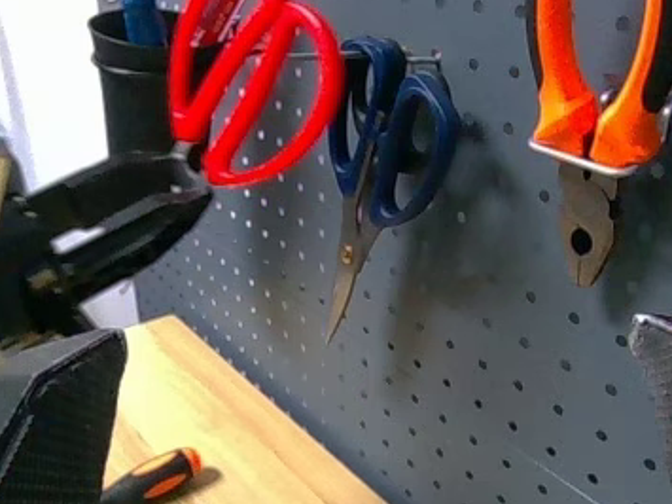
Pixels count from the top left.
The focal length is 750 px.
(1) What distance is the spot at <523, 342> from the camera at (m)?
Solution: ~0.353 m
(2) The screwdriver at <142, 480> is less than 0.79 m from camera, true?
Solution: yes
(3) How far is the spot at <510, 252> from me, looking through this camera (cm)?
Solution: ~34.3 cm
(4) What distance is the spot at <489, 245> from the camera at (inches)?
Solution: ~13.9 in
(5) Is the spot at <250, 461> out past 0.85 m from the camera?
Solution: no
